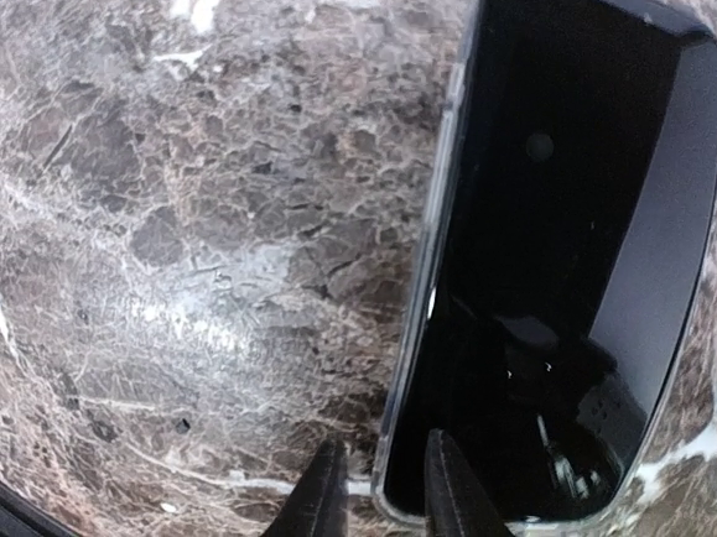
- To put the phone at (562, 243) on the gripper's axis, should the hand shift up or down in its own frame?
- up
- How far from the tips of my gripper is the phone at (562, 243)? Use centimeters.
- 6.8 centimeters
